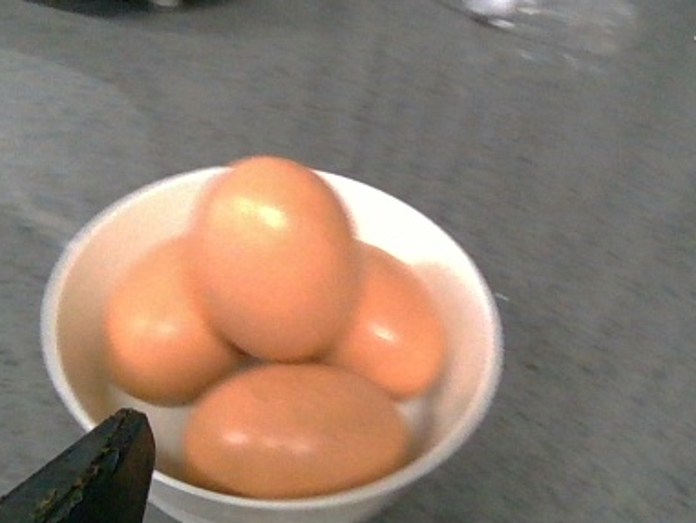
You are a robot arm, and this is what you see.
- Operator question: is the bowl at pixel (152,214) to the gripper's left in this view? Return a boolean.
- True
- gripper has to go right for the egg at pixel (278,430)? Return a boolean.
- False
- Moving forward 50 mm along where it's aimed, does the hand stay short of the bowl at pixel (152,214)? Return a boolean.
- True
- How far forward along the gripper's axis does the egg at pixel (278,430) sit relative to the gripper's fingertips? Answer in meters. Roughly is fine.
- Roughly 0.05 m.
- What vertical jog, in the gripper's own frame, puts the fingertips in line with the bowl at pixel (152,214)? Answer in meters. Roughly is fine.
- Down by 0.02 m.
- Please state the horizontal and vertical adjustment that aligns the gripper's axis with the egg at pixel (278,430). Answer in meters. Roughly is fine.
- Left by 0.03 m, down by 0.05 m.
